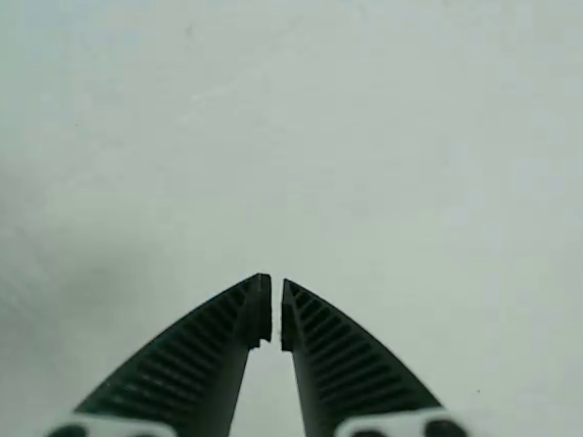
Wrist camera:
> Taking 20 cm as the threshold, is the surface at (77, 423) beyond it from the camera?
no
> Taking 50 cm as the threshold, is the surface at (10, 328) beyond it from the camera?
no
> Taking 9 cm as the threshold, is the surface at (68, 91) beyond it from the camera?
yes
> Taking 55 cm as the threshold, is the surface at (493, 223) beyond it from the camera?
no
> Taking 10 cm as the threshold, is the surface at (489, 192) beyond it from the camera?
yes
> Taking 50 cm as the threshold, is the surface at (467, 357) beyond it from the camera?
no
